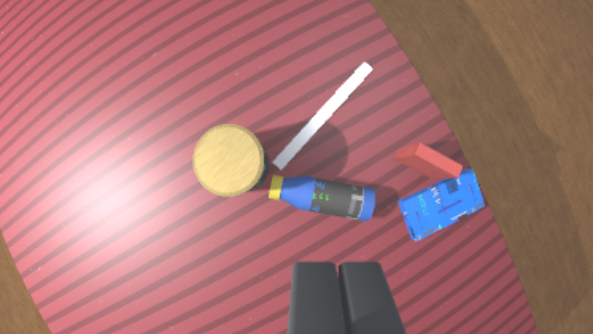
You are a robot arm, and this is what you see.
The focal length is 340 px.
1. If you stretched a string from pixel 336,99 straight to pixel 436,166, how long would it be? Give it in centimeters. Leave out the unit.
16
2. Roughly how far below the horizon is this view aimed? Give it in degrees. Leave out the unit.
88
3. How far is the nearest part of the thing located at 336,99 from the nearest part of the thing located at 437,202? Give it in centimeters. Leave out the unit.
15
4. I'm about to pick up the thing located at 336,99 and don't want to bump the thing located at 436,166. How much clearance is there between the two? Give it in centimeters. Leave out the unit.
10
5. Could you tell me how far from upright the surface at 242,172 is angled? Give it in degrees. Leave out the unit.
90
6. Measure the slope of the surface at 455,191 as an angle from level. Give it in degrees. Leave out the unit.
0
